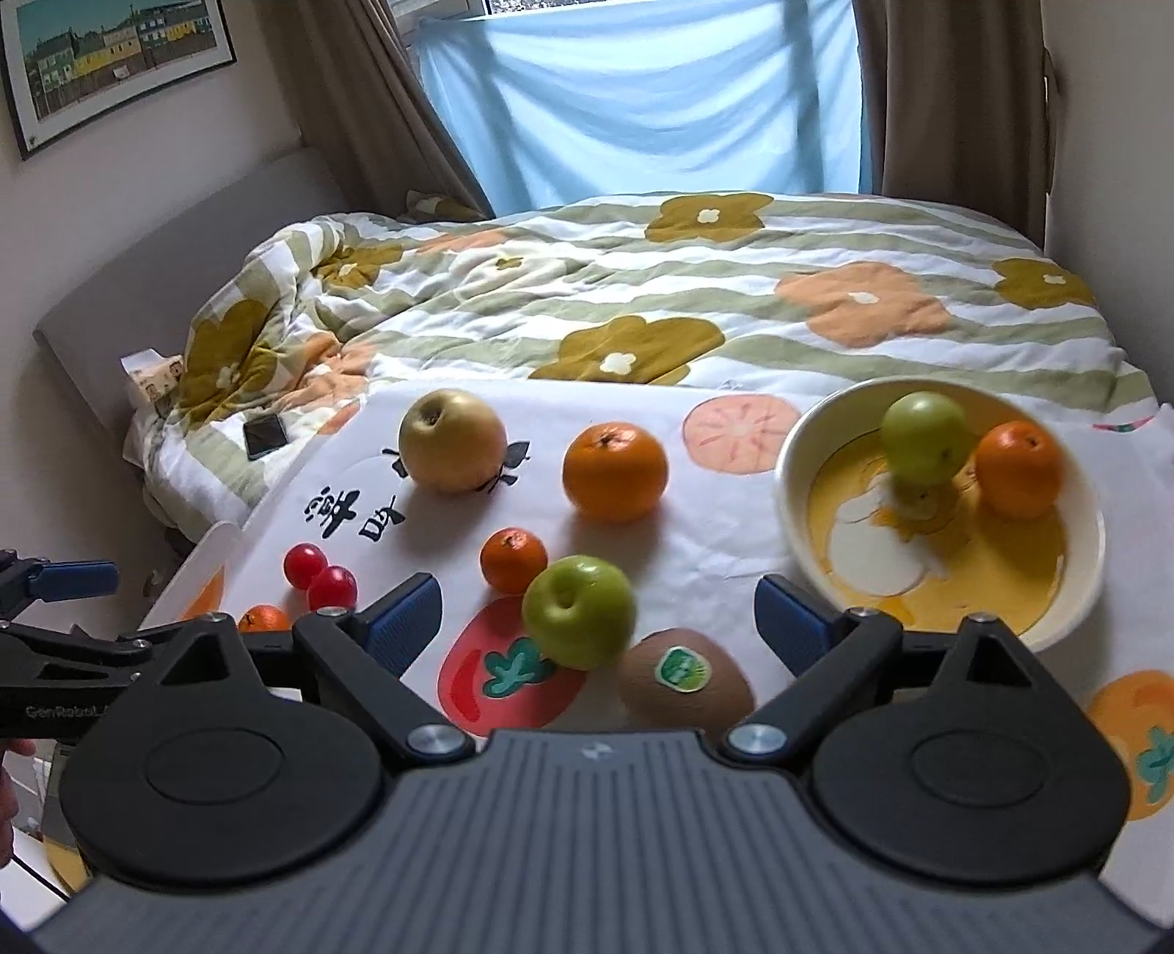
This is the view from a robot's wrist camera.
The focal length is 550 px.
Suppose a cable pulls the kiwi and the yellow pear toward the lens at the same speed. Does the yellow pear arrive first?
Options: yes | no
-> no
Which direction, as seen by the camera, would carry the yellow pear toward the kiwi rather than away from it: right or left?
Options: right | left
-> right
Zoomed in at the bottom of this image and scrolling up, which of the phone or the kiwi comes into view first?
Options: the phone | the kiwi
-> the kiwi
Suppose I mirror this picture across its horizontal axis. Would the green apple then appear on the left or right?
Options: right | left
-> right
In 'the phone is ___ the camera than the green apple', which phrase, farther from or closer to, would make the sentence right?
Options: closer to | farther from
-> farther from
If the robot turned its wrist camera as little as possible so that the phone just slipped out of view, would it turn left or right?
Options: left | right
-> right
